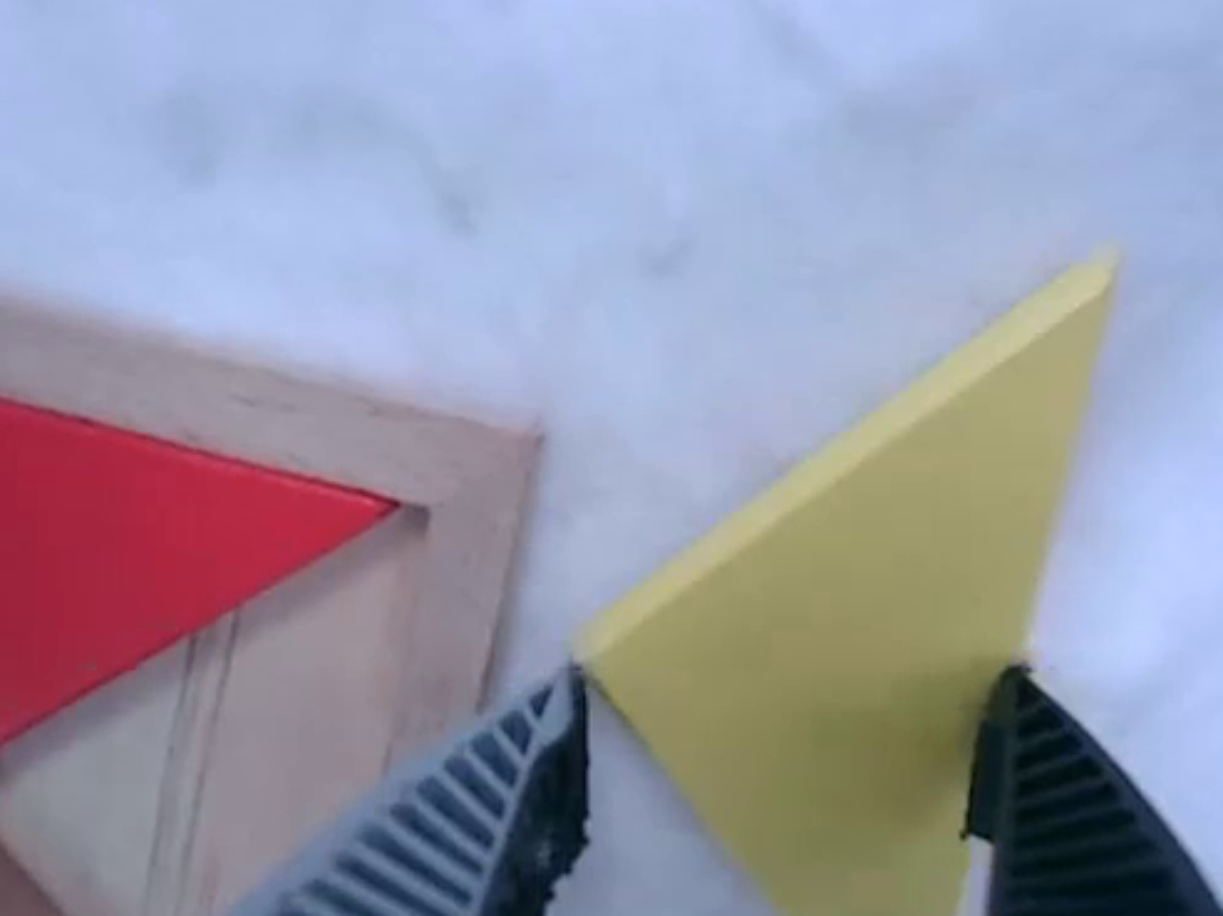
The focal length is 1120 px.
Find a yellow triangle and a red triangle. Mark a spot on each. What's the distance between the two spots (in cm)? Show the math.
Yellow triangle: at (804, 666), depth ≈ 11.9 cm
Red triangle: at (43, 547), depth ≈ 11.6 cm
Offset across the image ≈ 8.0 cm
Depth offset = 11.9 − 11.6 = 0.3 cm
Straight-line distance = √(offset across the image² + depth offset²) = √(8.0² + 0.3²) = 8.0 cm
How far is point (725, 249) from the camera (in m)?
0.114
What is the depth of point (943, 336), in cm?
11.5
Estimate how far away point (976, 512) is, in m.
0.115
